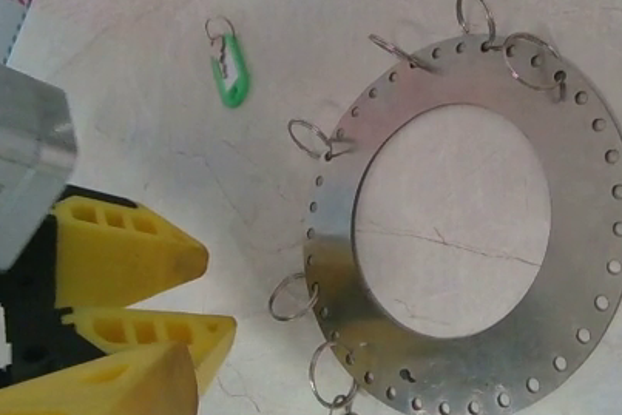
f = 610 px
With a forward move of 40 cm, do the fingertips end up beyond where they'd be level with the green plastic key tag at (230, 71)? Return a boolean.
true
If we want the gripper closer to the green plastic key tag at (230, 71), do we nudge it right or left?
left
